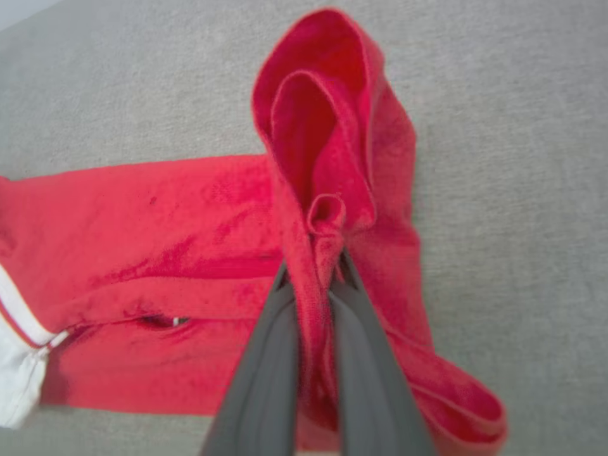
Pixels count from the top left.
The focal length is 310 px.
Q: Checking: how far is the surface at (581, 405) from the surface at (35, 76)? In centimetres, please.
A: About 47 cm
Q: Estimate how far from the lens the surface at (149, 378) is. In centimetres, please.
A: About 17 cm
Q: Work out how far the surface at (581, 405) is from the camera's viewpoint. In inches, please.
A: About 5 in
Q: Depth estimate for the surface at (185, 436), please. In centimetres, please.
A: About 17 cm
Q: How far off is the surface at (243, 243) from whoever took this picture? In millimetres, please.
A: About 171 mm
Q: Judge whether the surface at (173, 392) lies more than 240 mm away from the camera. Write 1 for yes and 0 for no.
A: 0
